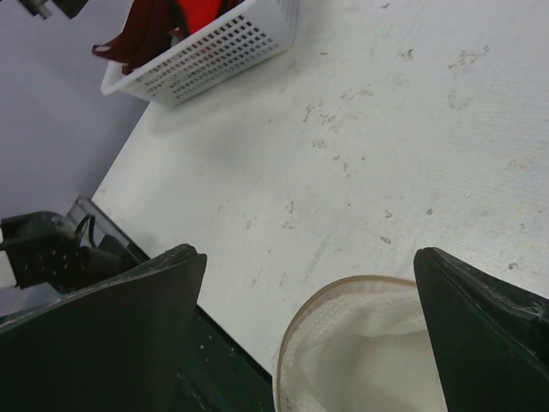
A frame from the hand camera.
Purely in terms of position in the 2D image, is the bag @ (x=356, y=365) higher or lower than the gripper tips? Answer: lower
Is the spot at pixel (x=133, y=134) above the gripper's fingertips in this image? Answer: yes
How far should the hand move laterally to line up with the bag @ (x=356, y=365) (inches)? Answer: right 1.4
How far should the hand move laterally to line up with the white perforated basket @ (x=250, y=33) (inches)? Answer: left 3.1
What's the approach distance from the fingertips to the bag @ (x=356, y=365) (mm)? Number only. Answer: 11
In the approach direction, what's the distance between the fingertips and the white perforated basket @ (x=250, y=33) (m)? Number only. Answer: 0.397
